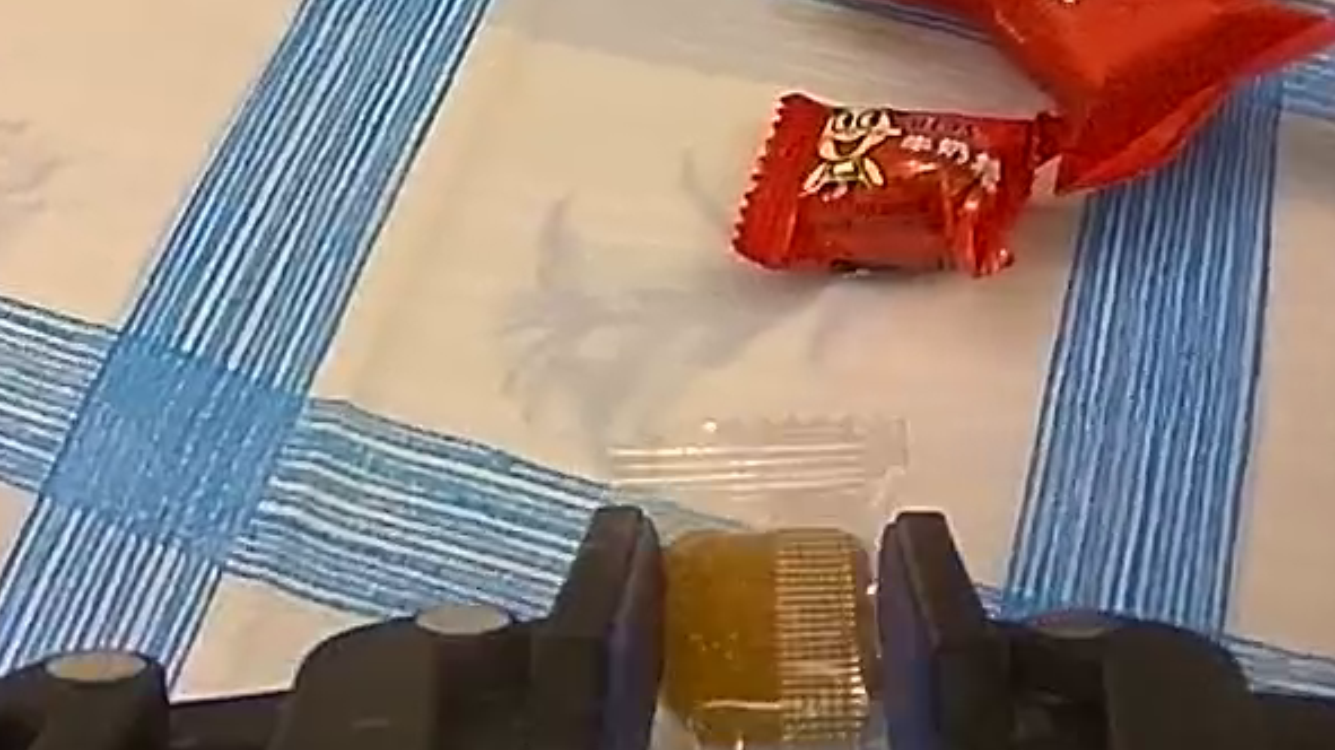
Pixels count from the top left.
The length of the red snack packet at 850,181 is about 36 millimeters.
